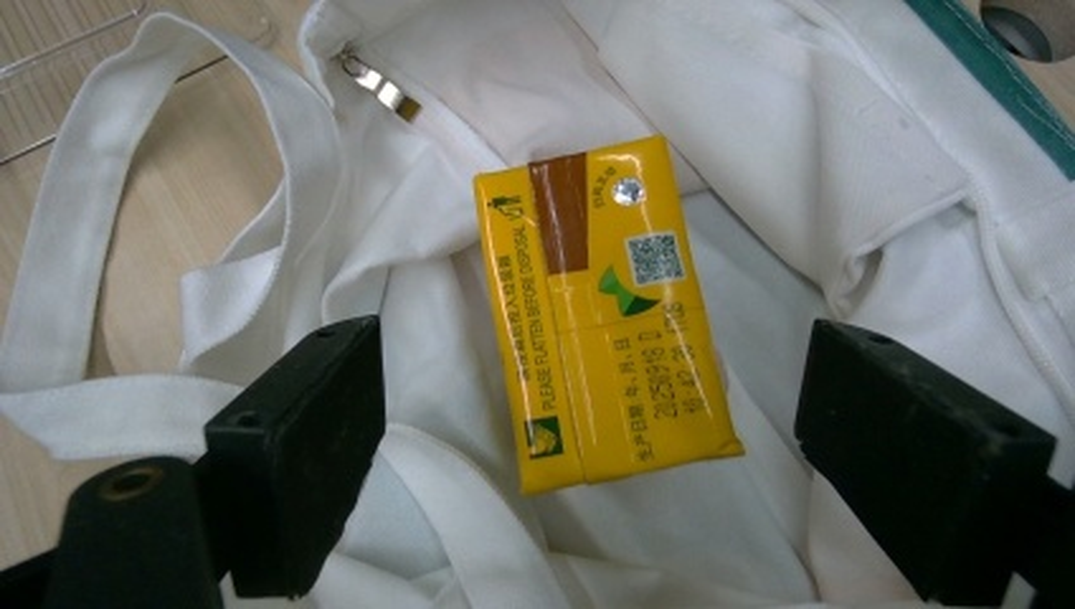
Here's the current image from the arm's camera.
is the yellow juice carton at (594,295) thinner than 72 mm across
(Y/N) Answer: Y
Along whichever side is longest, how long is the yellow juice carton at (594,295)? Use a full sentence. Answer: The span of the yellow juice carton at (594,295) along its longest direction is 62 mm.
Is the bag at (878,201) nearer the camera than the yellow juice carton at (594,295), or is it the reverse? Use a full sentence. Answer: When the bag at (878,201) and the yellow juice carton at (594,295) are compared by distance to the camera, the closer is the yellow juice carton.
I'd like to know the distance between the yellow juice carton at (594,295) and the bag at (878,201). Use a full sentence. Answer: The real-world distance between the yellow juice carton at (594,295) and the bag at (878,201) is approximately 113 mm.
